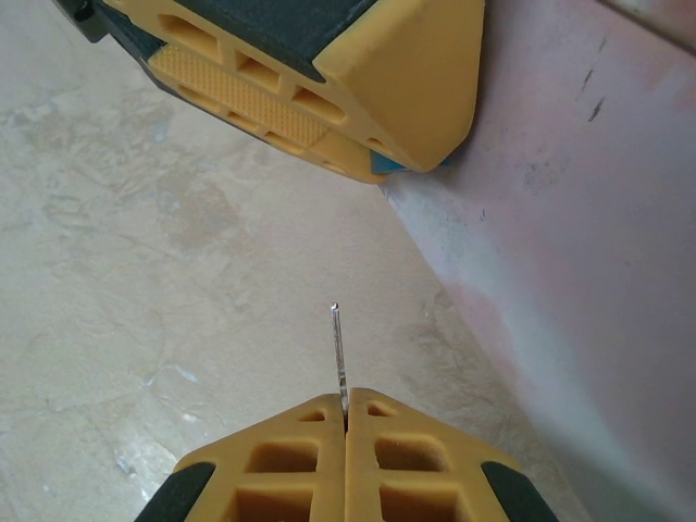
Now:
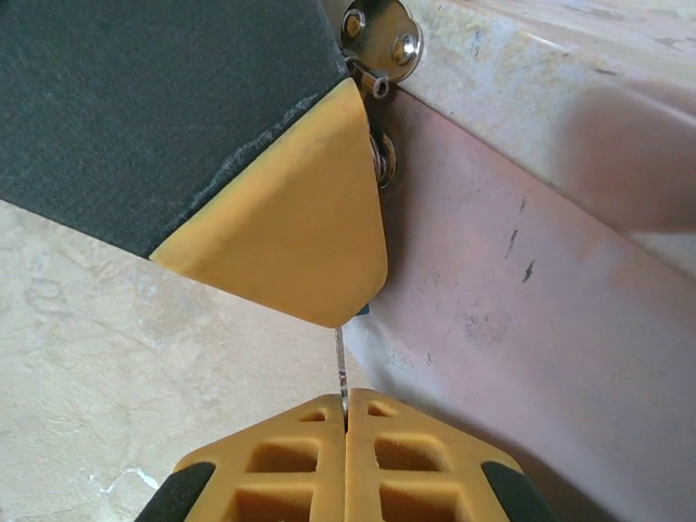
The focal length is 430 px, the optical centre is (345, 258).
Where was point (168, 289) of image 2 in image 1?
[191, 205]
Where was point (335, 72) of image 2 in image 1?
moved
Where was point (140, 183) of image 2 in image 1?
out of view
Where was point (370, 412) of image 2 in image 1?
on the gripper
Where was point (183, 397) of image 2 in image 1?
[214, 302]
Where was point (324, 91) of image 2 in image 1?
moved
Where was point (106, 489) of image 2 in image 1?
[146, 383]
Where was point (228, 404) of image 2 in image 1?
[259, 308]
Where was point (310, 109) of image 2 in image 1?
out of view
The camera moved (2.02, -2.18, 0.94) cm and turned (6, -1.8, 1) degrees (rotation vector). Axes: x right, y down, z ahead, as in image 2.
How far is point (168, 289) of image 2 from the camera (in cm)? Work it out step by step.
Match in image 1: (191, 205)
Lens distortion: small
With the camera's turn undone = (191, 205) rotated by (-6, 1.8, -1) degrees = (207, 253)
Parallax in x = 207 - 168 = 39 px
Pixels from centre = 207 - 345 = -138 px
Depth = (focal length · move right - pixels from centre · move ahead) / parallax = (430 · 2.02 - (-138) · 0.94) / 39 = (868.6 - (-129.72)) / 39 = 998.32 / 39 = 25.6 cm
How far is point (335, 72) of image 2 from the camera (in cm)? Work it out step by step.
Match in image 1: it moved, so can't triangulate
Estimated depth ≈ 5.8 cm
